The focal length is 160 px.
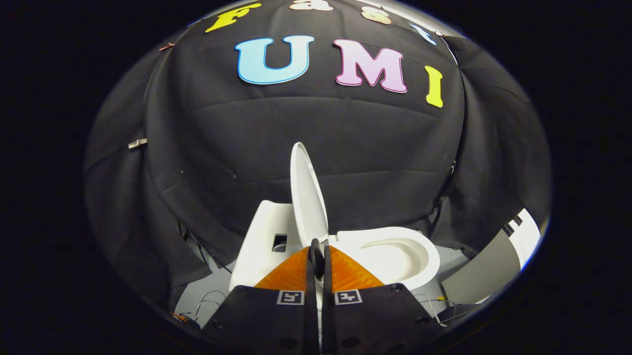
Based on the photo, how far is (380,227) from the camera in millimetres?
1061

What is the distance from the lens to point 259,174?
681mm

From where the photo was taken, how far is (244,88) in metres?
0.46

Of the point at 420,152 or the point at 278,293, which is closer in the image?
the point at 278,293

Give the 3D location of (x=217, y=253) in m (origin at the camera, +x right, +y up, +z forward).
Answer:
(-0.814, -0.666, 0.922)

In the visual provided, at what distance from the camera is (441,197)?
103.3cm

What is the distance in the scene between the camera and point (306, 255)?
121 millimetres

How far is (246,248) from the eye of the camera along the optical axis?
35.3cm

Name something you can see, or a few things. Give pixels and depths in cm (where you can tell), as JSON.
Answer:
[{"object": "flat grey panel", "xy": [481, 273]}, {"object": "white board", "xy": [526, 236]}, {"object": "pale grey floor", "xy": [210, 288]}, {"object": "white oval plastic toilet lid", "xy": [307, 197]}, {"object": "white ceramic toilet", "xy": [256, 241], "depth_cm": 38.4}, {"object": "black cloth wall", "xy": [163, 162]}]

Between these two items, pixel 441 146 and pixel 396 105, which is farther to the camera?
pixel 441 146

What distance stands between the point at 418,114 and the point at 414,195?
61.8 centimetres

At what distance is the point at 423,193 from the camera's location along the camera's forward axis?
965 millimetres

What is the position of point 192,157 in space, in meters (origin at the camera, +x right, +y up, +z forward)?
(-0.602, 0.124, 0.559)

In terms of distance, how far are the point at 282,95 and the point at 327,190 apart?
546 millimetres

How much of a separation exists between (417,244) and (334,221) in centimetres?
51.3

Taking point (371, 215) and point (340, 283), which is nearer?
point (340, 283)

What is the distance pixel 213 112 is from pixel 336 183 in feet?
2.26

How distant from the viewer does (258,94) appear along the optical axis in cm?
49.5
